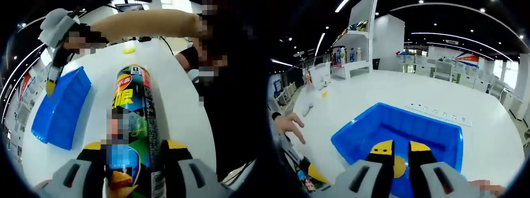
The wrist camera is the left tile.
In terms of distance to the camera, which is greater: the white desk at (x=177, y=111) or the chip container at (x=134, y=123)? the white desk
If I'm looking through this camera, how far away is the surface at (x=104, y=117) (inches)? 6.9 inches
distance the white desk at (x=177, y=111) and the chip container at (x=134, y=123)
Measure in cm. 10.2 centimetres
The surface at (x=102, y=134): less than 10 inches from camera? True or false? true
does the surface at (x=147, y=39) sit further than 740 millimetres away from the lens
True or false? false
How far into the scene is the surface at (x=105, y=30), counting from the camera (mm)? 115 millimetres
